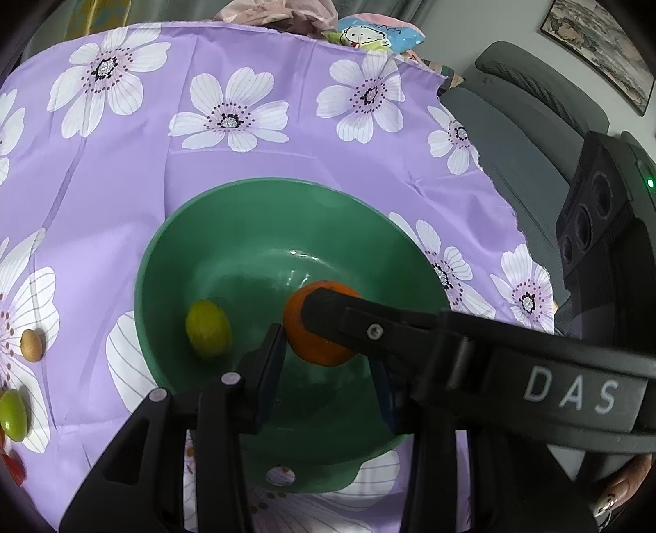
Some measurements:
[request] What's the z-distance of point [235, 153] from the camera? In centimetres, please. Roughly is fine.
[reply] Roughly 33 cm.
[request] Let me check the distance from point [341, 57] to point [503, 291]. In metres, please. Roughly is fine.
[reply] Just about 0.61 m.
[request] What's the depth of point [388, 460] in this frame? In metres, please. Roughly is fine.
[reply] About 0.15 m from the camera.
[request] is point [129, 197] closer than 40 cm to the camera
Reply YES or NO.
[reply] YES.
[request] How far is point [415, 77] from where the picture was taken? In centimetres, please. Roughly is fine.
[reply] About 48 cm.
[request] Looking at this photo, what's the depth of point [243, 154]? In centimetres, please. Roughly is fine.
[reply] Somewhere near 34 cm.
